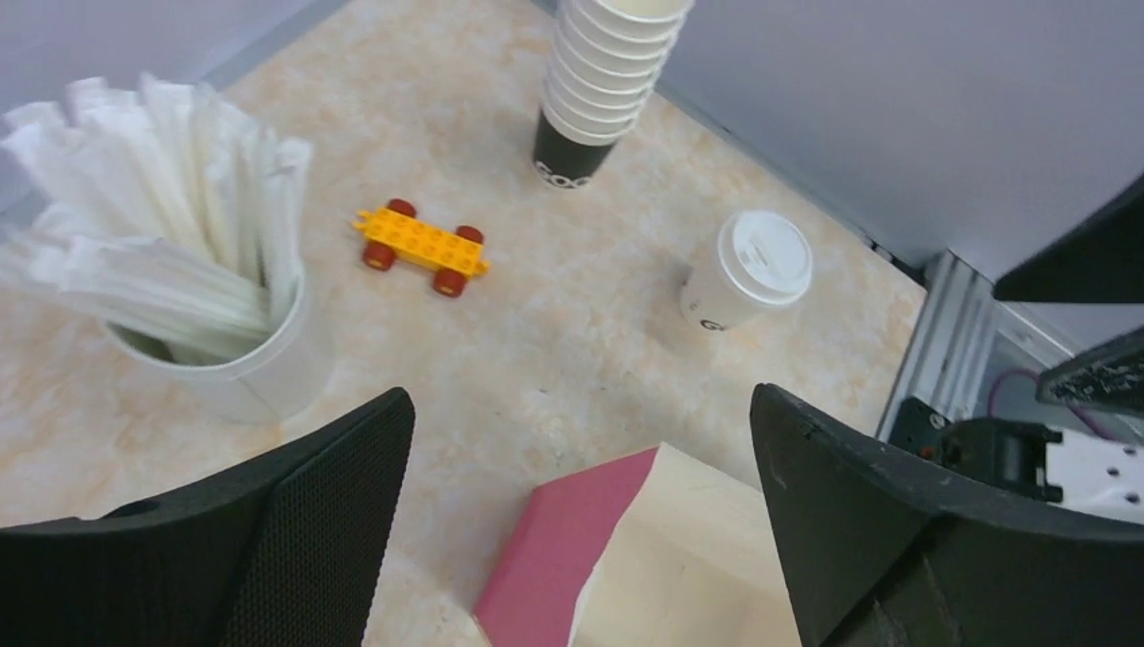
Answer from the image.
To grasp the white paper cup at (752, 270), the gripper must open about 79mm.
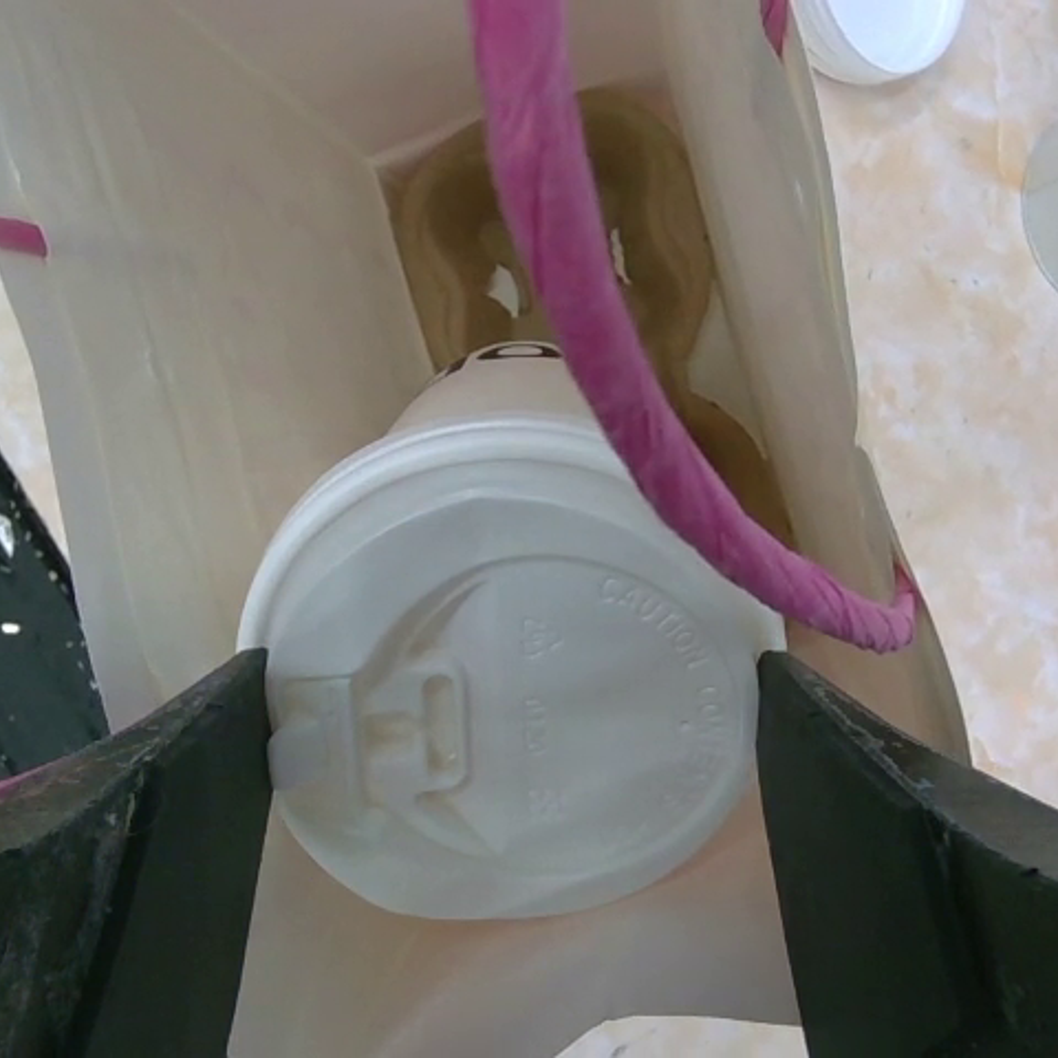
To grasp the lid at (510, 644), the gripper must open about 80mm.
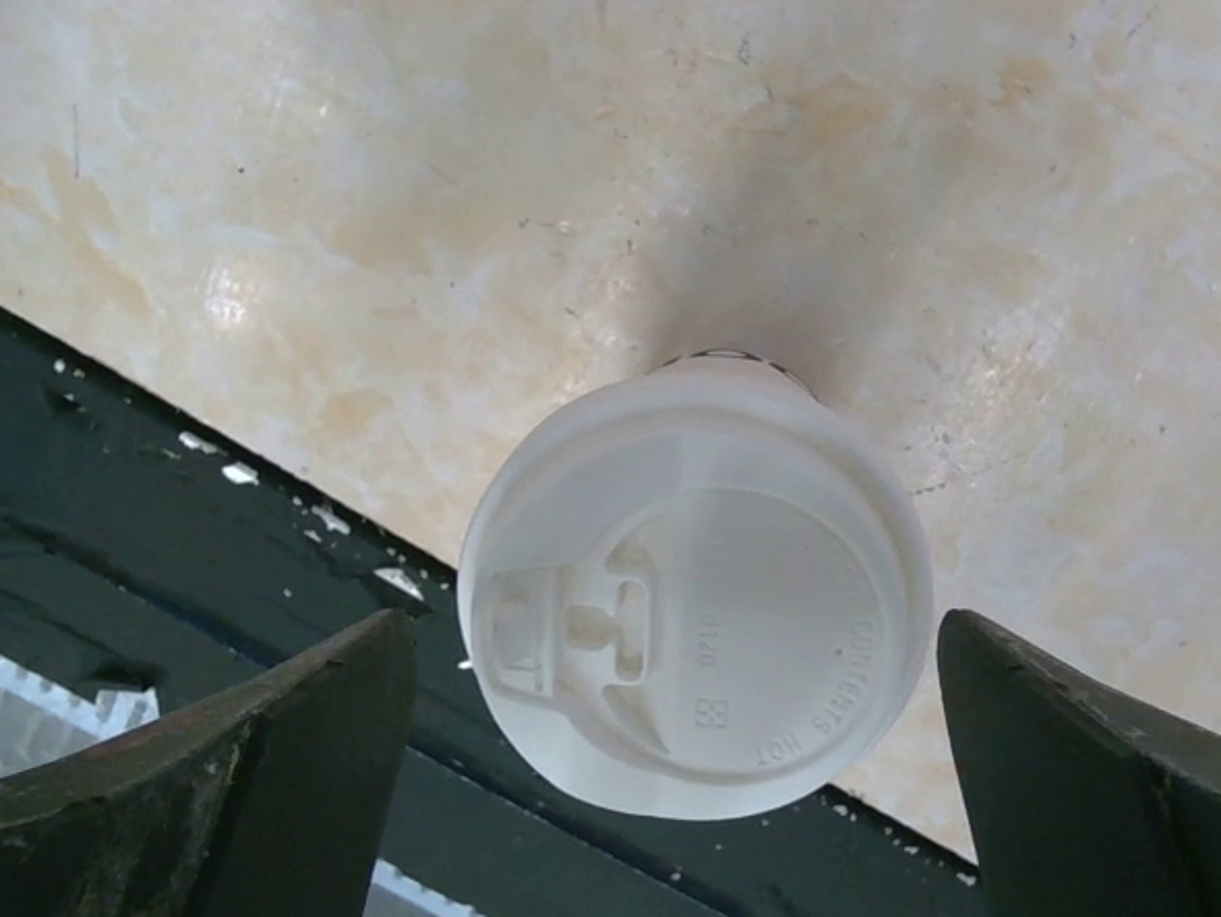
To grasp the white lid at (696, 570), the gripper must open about 83mm.
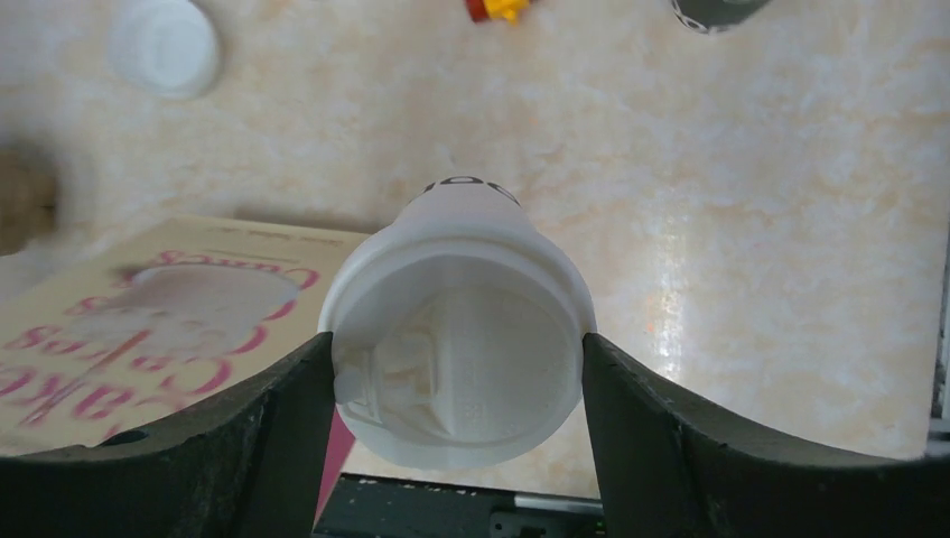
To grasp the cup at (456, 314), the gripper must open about 81mm.
